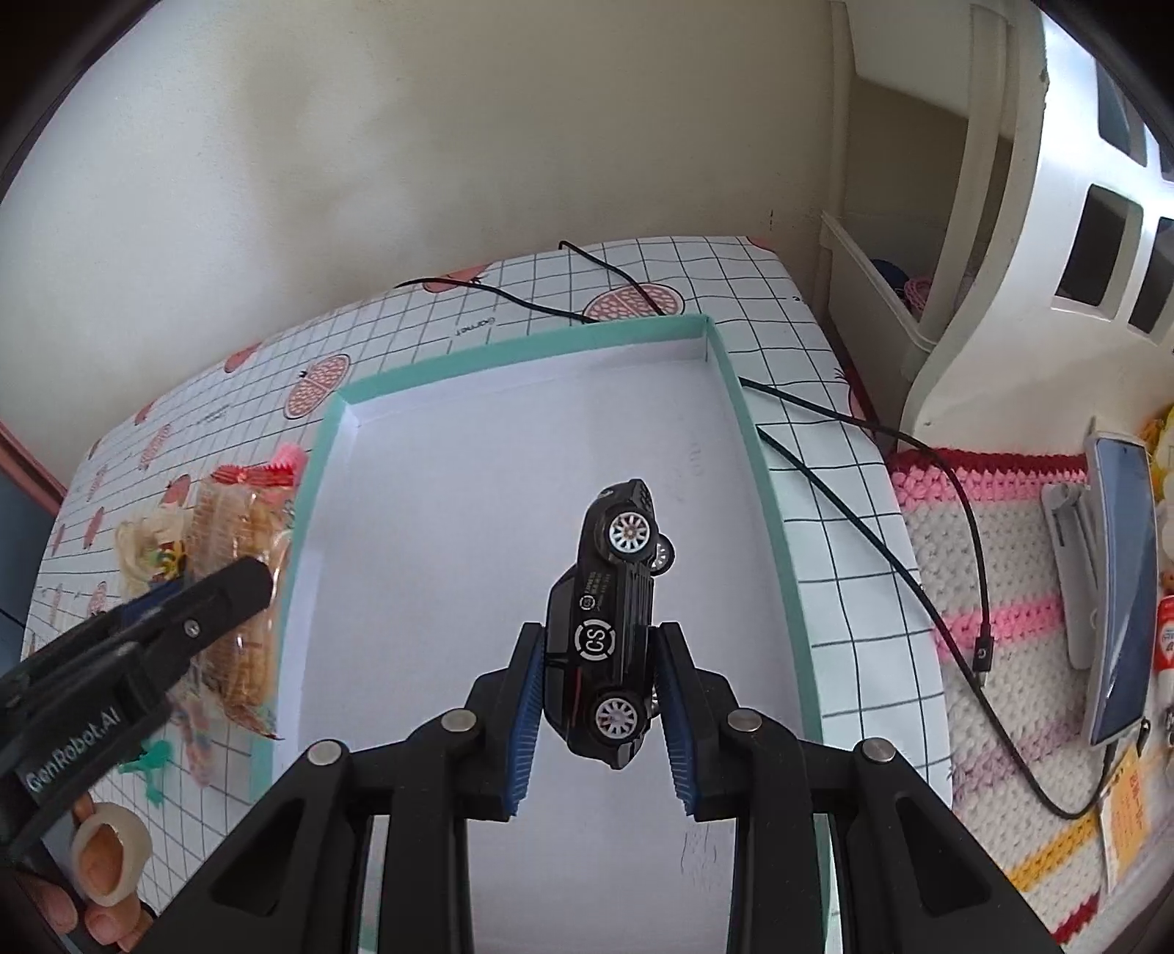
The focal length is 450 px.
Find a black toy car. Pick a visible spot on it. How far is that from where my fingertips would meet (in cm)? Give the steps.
Where the fingertips would meet: pixel (598, 642), depth ≈ 12.9 cm
Black toy car: pixel (596, 704), depth ≈ 9.6 cm
Forward = object depth − fingertip depth = 9.6 − 12.9 = -3.3 cm
Right of the fingertips ≈ -0.1 cm
Down from the fingertips ≈ 0.6 cm
Straight-line distance = √(forward² + right² + down²) = √((-3.3)² + (-0.1)² + 0.6²) = 3.4 cm
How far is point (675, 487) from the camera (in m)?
0.204
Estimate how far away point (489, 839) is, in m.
0.141
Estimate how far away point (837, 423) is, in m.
0.213
